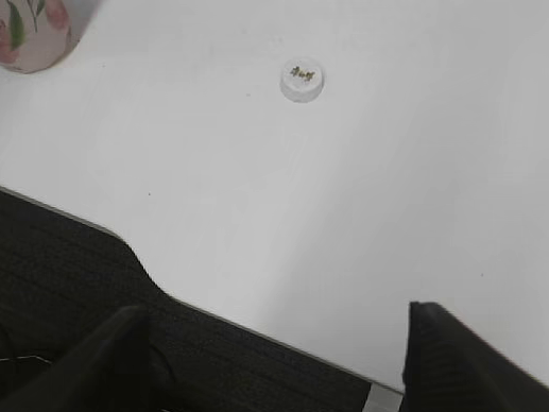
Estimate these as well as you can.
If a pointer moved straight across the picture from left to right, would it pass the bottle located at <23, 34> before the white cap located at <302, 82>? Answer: Yes.
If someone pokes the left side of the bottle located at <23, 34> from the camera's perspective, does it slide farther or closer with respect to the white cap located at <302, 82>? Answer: Closer.
